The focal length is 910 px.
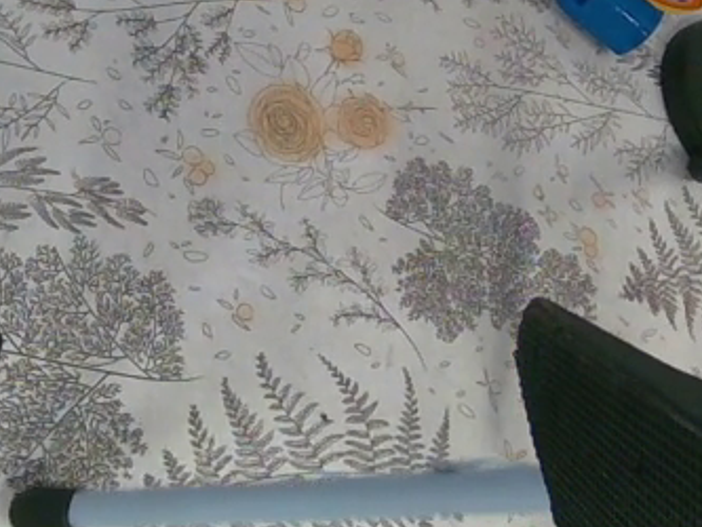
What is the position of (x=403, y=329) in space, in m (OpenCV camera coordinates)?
(0.023, 0.030, 0.427)

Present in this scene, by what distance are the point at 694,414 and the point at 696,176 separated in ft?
1.572

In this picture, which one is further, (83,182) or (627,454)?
(83,182)

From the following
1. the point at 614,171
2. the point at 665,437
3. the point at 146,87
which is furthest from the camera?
the point at 614,171

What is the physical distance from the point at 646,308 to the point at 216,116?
0.256m

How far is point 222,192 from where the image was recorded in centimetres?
39.7

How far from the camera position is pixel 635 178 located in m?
0.522

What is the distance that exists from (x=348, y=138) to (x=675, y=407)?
0.346m

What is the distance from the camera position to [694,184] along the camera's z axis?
1.785 ft

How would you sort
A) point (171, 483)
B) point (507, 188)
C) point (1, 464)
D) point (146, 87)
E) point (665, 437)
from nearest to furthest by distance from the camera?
1. point (665, 437)
2. point (1, 464)
3. point (171, 483)
4. point (146, 87)
5. point (507, 188)

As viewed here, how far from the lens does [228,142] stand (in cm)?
40.4

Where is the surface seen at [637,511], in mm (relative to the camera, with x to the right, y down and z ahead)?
(32, 28, 107)

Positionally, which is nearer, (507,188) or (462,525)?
(462,525)

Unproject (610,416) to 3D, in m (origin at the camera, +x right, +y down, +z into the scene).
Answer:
(0.031, 0.018, 0.114)

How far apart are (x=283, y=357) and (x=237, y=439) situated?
0.134ft

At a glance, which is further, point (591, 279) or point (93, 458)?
point (591, 279)

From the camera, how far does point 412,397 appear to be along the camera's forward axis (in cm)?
42.2

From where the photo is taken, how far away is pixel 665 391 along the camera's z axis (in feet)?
0.343

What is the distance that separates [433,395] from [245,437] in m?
0.095

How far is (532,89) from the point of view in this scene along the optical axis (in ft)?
1.640

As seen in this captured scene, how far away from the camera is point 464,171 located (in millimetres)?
465

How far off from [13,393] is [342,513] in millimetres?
140

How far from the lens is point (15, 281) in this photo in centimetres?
34.7
